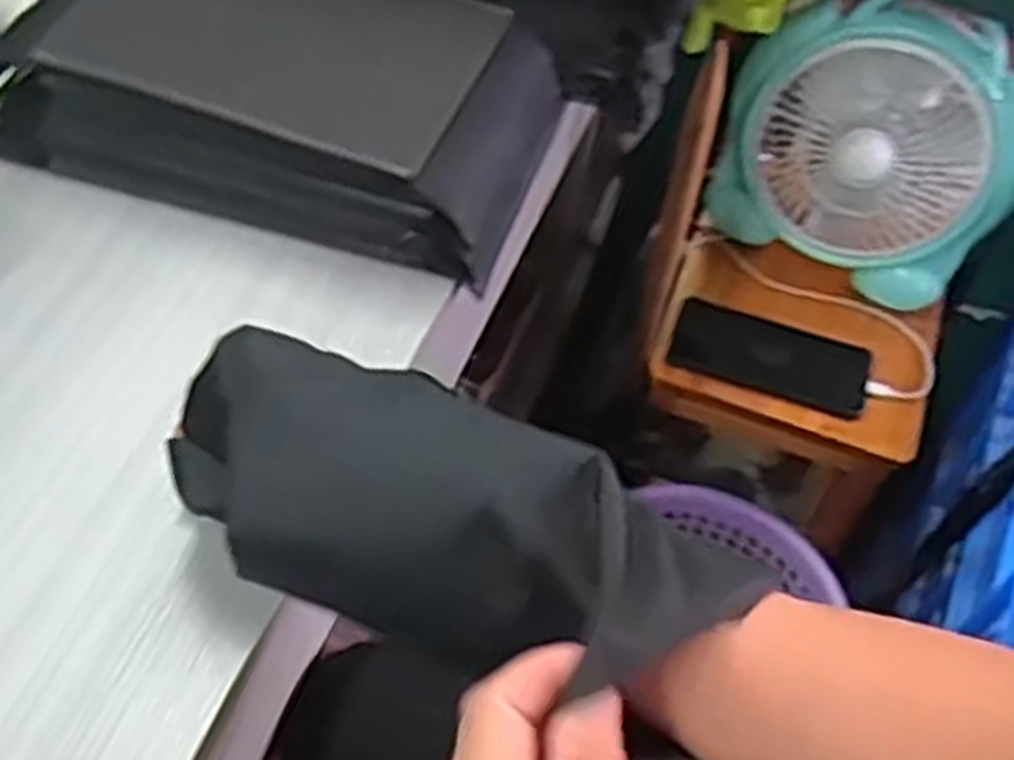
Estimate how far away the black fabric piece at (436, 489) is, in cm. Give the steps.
Edges: (194, 376), (740, 614)
Actual size: about 21.2 cm
Apparent size = sqrt((740 - 194)^2 + (614 - 376)^2) = 596 px
Focal length: about 1150 px
Depth = focal length * actual size / apparent size = 1150 * 21.2 / 596 = 40.9 cm
